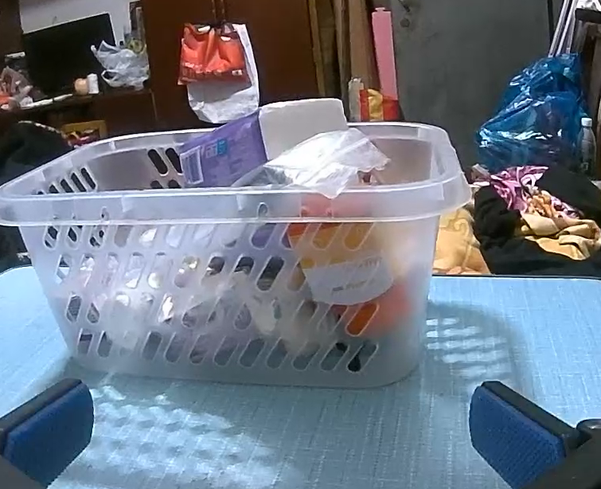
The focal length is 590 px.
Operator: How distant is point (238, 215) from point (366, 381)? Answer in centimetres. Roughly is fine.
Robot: 13 cm.
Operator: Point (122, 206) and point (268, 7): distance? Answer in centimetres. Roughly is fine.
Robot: 229 cm.
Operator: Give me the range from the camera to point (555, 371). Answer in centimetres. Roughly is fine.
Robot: 34 cm.
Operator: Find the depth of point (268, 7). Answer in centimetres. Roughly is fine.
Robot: 237 cm.
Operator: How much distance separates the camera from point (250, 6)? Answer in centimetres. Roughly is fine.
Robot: 239 cm.
